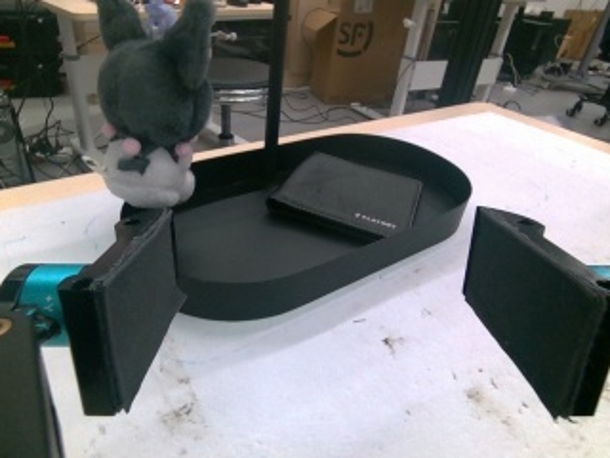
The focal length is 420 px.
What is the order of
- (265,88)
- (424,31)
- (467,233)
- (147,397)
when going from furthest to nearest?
(424,31) → (265,88) → (467,233) → (147,397)

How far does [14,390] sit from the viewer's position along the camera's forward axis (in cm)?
4.7

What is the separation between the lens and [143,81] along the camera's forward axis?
8.81 inches

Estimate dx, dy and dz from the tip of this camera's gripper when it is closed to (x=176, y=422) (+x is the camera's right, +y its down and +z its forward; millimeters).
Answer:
(-64, 82, 75)

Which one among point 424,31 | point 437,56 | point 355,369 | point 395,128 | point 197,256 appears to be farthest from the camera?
point 437,56

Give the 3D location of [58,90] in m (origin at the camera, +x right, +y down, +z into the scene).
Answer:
(-1.423, -0.796, 2.305)

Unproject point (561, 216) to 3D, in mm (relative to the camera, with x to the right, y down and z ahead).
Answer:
(238, -12, 394)

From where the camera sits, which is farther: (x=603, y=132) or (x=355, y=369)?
(x=603, y=132)

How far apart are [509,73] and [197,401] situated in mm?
4144

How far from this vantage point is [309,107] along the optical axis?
2567 mm

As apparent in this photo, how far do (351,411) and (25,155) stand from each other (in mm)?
1595

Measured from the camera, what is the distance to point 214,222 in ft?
1.062

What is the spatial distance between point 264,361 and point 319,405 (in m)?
0.037

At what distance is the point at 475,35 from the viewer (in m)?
1.323

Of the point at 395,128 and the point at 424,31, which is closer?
the point at 395,128

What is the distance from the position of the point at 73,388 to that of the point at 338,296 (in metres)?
0.158

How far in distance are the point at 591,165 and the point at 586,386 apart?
1.774 feet

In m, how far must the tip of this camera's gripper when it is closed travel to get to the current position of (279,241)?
0.201

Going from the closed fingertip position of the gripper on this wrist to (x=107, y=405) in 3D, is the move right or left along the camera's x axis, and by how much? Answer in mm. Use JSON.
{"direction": "left", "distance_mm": 38}

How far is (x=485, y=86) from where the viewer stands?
2.451 m

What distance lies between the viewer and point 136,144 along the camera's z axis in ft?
0.786

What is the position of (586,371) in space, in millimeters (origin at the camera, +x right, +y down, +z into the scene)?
(47, 24, 72)

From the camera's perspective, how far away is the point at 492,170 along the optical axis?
0.467m

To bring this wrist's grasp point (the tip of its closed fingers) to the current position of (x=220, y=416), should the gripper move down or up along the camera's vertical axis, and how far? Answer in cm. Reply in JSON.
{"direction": "down", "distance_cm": 8.2}

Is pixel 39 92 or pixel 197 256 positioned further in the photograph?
pixel 39 92

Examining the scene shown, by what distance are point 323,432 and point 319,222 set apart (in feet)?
0.549

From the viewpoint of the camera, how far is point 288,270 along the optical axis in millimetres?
287
